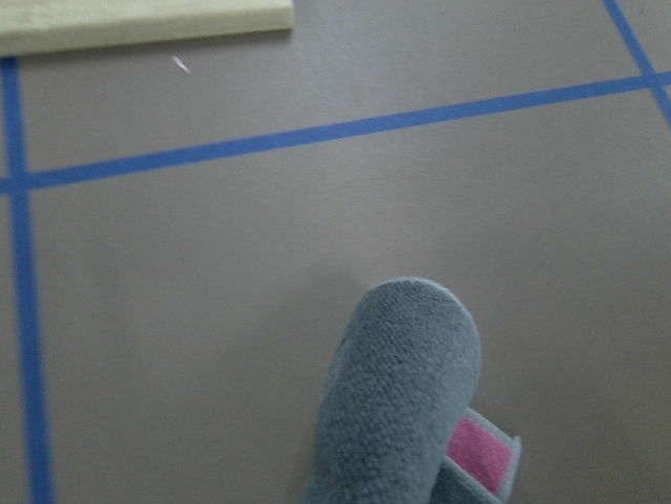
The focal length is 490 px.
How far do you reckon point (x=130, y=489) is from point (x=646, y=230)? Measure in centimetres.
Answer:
30.2 cm
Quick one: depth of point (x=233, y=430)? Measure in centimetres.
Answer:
22.5 cm
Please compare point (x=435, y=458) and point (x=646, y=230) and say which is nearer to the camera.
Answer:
Point (x=435, y=458)
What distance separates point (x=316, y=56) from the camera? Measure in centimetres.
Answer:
30.0 cm
